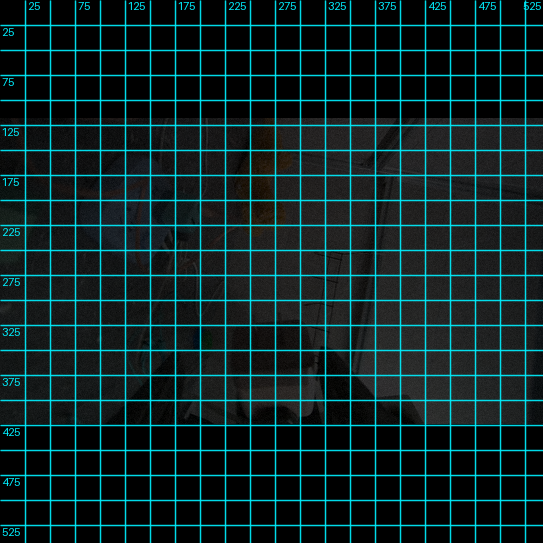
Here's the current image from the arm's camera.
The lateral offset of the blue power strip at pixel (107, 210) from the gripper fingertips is 0.131 meters to the left.
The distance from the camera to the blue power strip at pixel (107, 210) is 0.187 meters.
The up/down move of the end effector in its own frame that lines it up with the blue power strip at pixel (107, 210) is 0.031 meters up.
